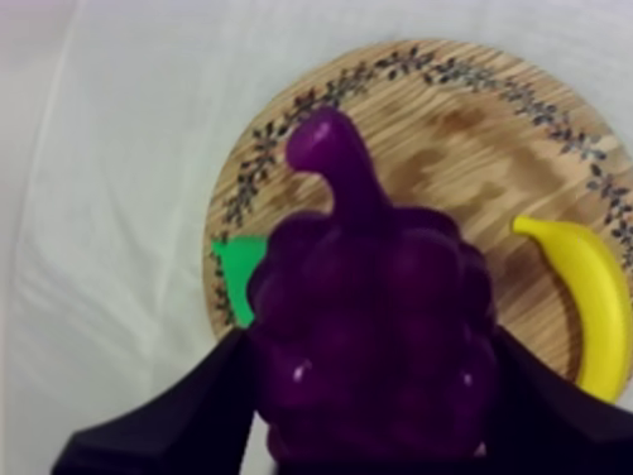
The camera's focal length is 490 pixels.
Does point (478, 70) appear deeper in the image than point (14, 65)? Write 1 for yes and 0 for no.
0
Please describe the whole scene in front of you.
A purple bunch of toy grapes is close to the camera, between two dark gripper fingers. Behind it is a round wooden board with a dark leafy pattern around its rim, with a yellow banana on the right and a partly hidden green object on the left. The board rests on a pale, cloth-like surface.
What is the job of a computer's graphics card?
A graphics card produces the images that a computer shows on its screen.
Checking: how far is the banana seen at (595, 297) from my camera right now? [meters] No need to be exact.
roughly 0.25m
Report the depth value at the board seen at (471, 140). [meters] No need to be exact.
roughly 0.31m
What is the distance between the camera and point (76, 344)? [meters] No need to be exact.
roughly 0.44m
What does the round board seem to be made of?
Wood, judging by the grain
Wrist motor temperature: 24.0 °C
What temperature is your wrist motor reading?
My wrist motor is reading 24.0 °C.
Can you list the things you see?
I see a purple bunch of toy grapes, a yellow banana, a partly hidden green object, a round wooden board, a white cloth and the dark fingers of my gripper.
